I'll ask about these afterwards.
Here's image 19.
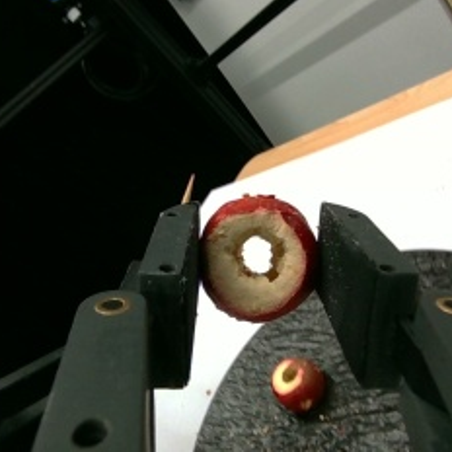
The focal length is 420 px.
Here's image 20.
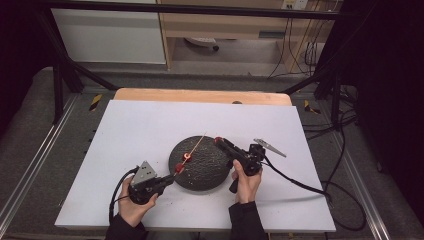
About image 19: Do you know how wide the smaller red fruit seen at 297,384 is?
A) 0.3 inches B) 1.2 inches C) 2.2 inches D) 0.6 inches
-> B
